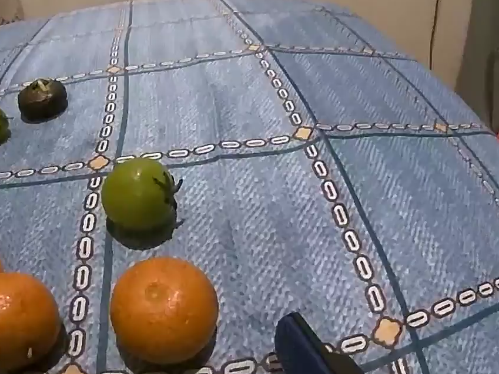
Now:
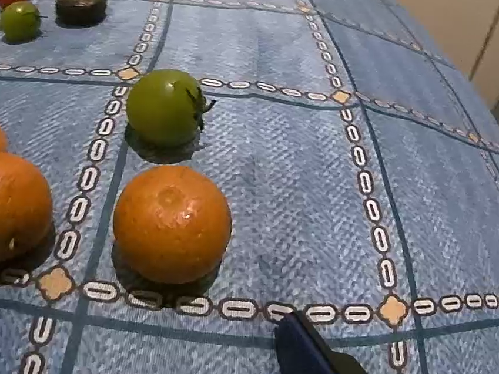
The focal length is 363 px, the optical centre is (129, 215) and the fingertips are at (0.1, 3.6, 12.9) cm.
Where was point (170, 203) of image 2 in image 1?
[156, 298]
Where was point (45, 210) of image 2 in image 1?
[54, 318]
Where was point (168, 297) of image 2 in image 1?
out of view
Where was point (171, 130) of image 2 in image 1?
[148, 217]
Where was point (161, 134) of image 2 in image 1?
[140, 223]
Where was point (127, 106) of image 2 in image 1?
[104, 198]
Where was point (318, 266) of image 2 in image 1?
[307, 311]
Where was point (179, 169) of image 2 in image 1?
[160, 262]
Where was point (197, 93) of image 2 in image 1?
[164, 178]
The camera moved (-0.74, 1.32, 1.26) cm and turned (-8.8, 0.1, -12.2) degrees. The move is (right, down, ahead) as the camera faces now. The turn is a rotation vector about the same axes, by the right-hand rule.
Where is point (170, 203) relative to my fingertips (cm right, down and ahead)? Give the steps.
Match in image 1: (156, 298)
Lens distortion: small
Without the rotation = (156, 298) rotated by (8.8, -0.1, 12.2) degrees = (143, 245)
Parallax in y = 245 − 203 = 42 px
Pixels from centre = 245 − 215 = 30 px
Depth = (focal length × move down − pixels from centre × move ahead) ÷ parallax = (363 × 1.32 − 30 × 1.26) ÷ 42 = (479.16 − 37.8) ÷ 42 = 441.36 ÷ 42 = 10.5 cm
Right of the camera = (x − centre x) × depth ÷ focal length = (170 − 129) × 10.5 ÷ 363 = 1.2 cm
Down from the camera = (y − centre y) × depth ÷ focal length = (203 − 215) × 10.5 ÷ 363 = -0.3 cm
Offset = (right, down, depth) − fingertips = (1.2, -0.3, 10.5) − (0.1, 3.6, 12.9) = (1.1, -3.9, -2.4) cm
Between the fingers? no
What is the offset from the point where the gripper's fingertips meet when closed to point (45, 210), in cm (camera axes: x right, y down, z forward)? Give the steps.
Match in image 1: (54, 318)
Lens distortion: too large to triangulate
Depth by eye ≈ 11.6 cm
Right of the camera = (x − centre x) × depth ÷ focal length = (45 − 129) × 11.6 ÷ 363 = -2.7 cm
Down from the camera = (y − centre y) × depth ÷ focal length = (210 − 215) × 11.6 ÷ 363 = -0.2 cm
Offset = (right, down, depth) − fingertips = (-2.7, -0.2, 11.6) − (0.1, 3.6, 12.9) = (-2.8, -3.8, -1.3) cm
Between the fingers? no
